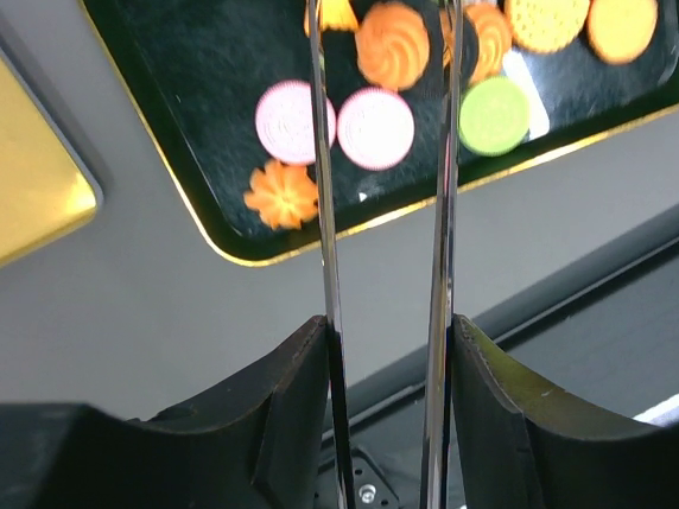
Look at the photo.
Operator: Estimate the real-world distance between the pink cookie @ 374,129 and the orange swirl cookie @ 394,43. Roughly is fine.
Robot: 2 in.
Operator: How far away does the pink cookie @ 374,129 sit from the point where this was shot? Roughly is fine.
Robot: 11 in.
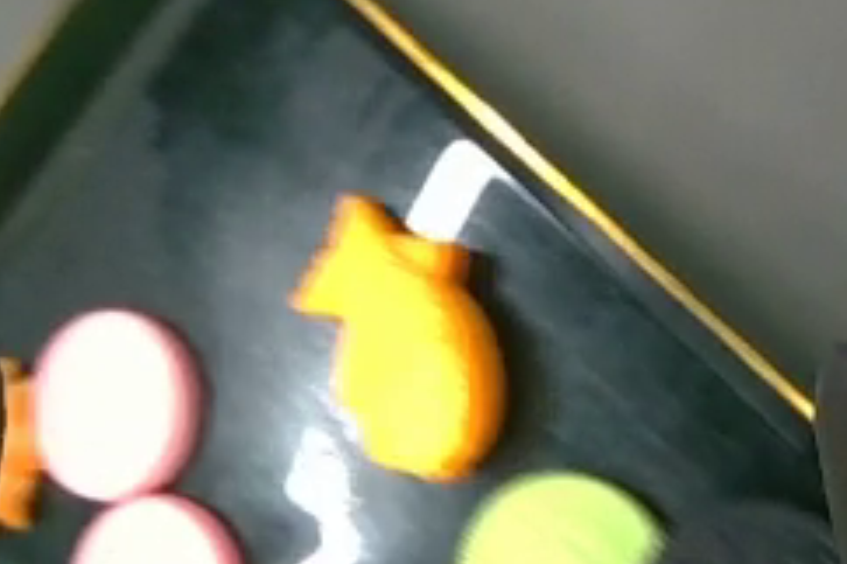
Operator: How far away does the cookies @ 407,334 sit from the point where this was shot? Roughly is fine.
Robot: 11 in.
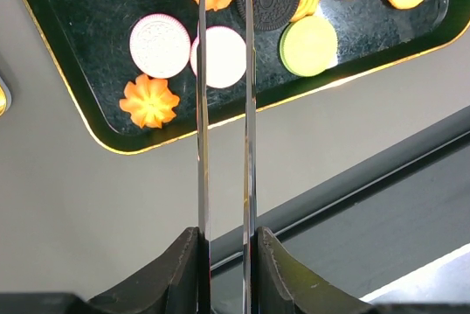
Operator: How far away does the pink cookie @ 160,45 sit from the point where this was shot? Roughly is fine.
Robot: 10 in.
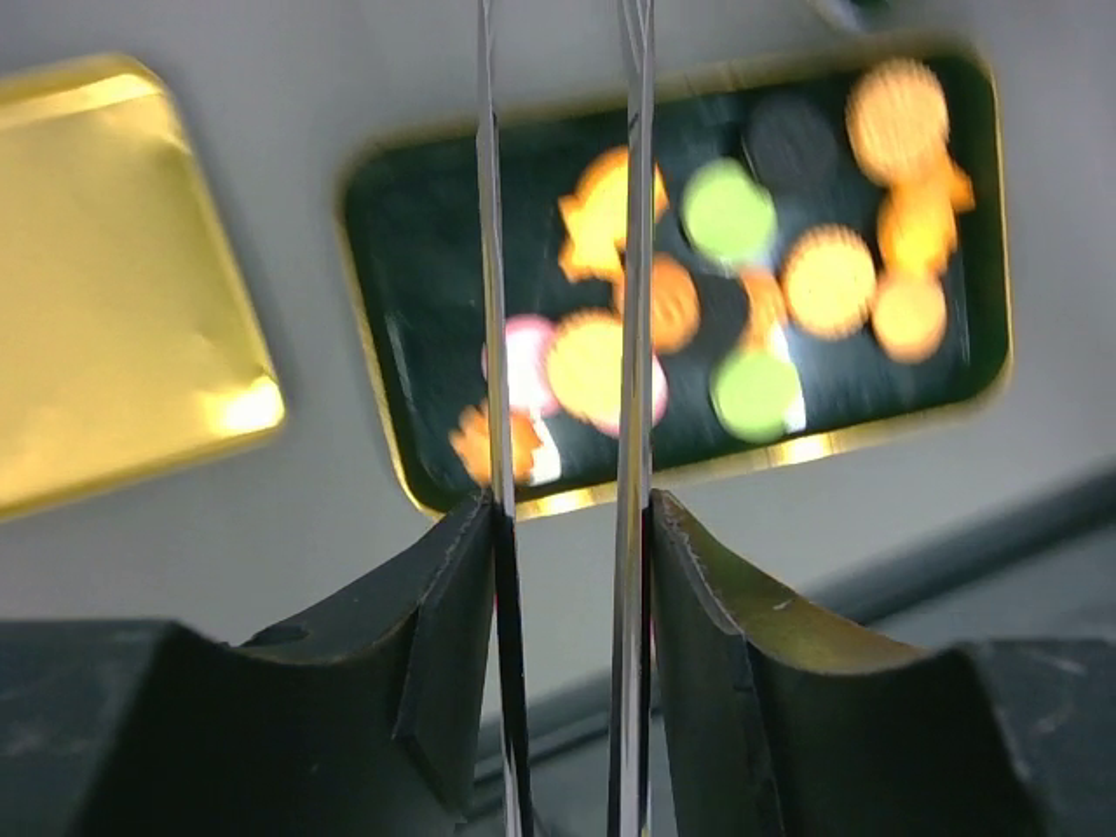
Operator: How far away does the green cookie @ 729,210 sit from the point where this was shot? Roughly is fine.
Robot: 13 in.
